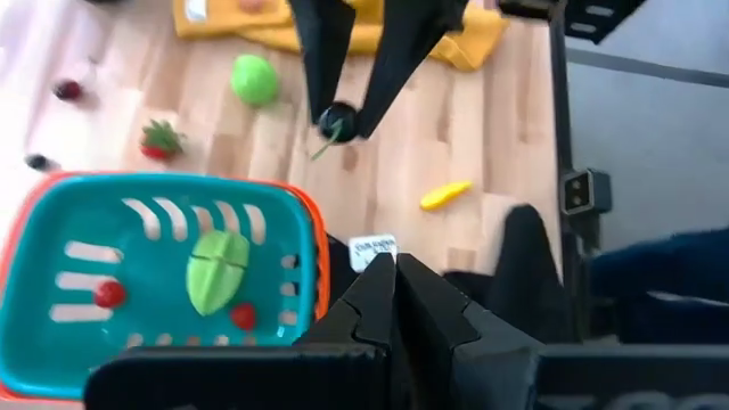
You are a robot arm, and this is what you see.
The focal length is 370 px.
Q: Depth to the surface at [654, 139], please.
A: 61 inches.
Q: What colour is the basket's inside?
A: Teal.
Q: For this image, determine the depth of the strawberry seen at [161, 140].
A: 15 inches.
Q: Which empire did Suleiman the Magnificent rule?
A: The Ottoman Empire.
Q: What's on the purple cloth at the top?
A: The cloth is yellow; a pinkish item is on it.
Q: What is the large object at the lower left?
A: A plastic basket with slots.
